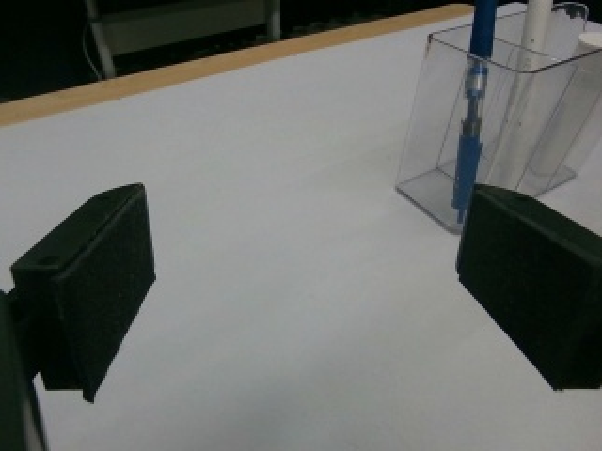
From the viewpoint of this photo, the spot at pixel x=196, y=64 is 498 mm away.
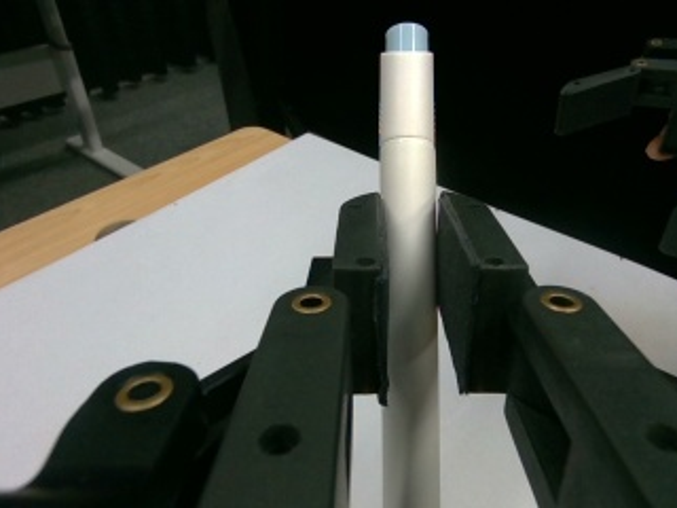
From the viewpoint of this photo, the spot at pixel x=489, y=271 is 69 mm away.
